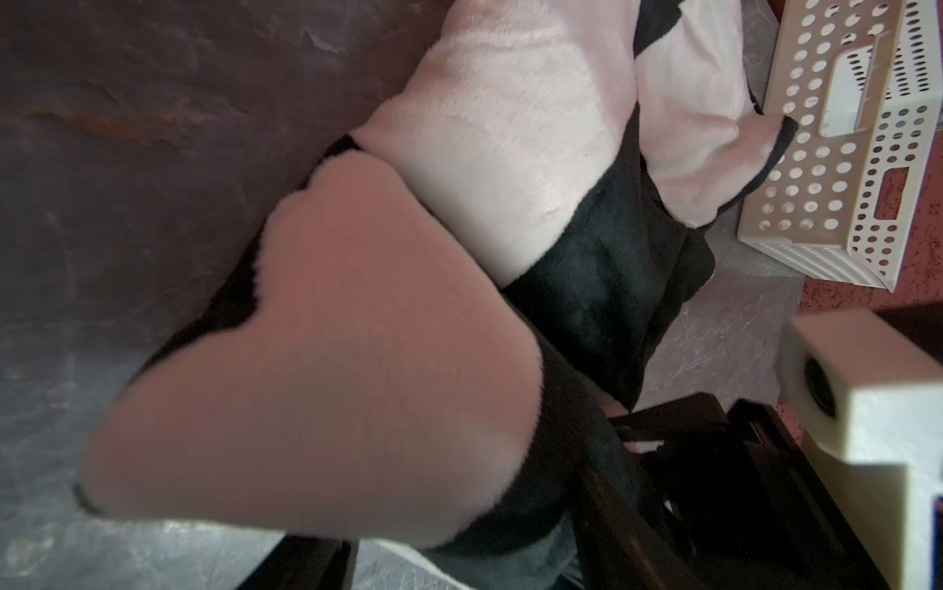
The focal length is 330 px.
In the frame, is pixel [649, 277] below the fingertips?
no

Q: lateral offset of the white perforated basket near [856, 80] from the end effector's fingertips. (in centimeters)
right 33.0 cm

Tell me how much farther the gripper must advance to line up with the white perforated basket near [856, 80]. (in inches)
10.3 in

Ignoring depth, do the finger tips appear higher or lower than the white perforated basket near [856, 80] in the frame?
lower

